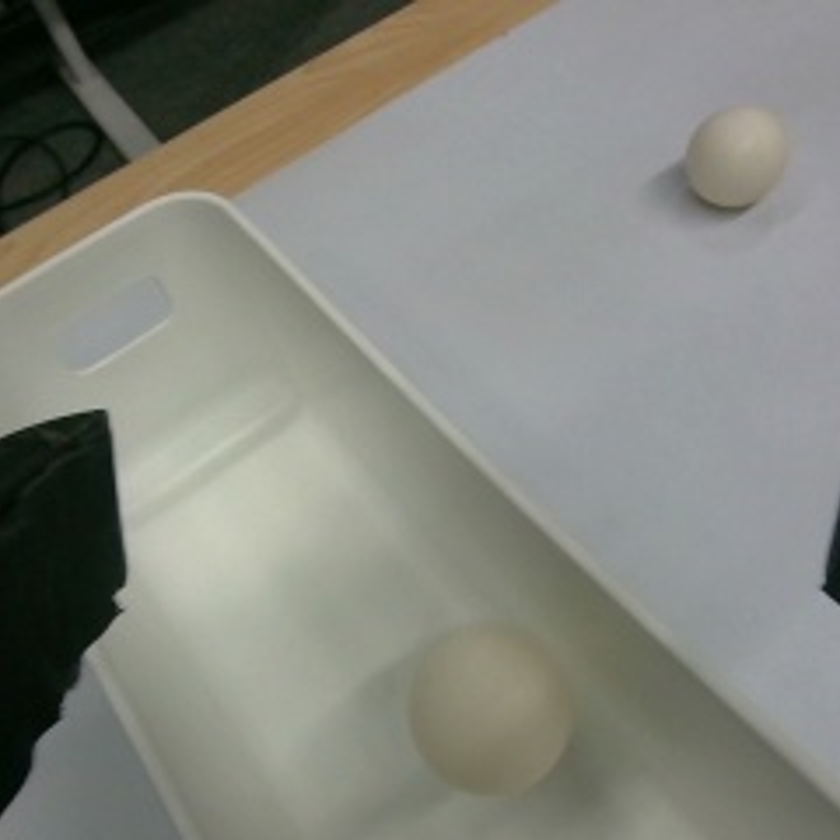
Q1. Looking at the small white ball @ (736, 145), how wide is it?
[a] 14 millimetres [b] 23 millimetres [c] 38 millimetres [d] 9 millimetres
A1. c

